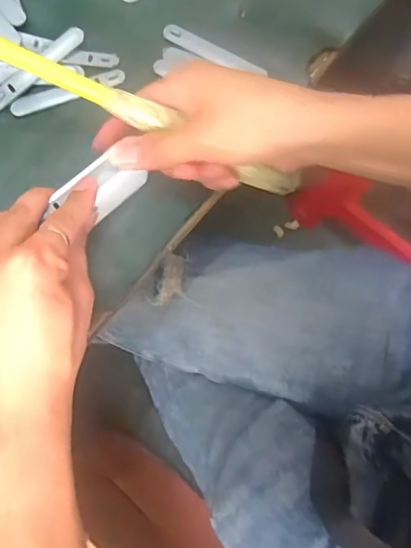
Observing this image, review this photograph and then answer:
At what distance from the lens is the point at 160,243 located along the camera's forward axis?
0.373 m

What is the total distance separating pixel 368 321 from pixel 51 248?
1.004 ft

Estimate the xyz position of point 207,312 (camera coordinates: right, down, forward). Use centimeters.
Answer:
(-0.1, 3.3, 47.9)

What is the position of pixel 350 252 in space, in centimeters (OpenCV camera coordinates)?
(13.1, -2.3, 50.2)

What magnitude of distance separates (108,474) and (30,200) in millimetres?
617

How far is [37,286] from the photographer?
25.4 centimetres

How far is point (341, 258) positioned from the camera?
19.65 inches

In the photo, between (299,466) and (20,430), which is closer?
(20,430)

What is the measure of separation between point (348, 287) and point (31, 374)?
31.6 centimetres

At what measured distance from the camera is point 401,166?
33.7 cm

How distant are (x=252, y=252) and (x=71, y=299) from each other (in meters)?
0.255

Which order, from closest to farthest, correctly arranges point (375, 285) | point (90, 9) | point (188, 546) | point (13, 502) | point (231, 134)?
1. point (13, 502)
2. point (231, 134)
3. point (90, 9)
4. point (375, 285)
5. point (188, 546)

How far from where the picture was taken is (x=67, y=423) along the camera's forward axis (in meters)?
0.273

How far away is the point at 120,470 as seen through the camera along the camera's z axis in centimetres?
84.1

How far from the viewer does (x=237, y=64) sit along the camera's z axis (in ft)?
1.351

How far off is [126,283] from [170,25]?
0.727ft

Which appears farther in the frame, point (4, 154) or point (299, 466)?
point (299, 466)

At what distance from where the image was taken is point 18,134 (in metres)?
0.381

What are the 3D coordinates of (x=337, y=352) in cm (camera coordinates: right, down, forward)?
(10.9, 6.3, 47.3)

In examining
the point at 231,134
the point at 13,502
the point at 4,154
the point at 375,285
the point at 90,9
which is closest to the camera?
the point at 13,502

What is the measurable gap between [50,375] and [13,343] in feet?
0.085

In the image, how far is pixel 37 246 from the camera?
0.840 ft
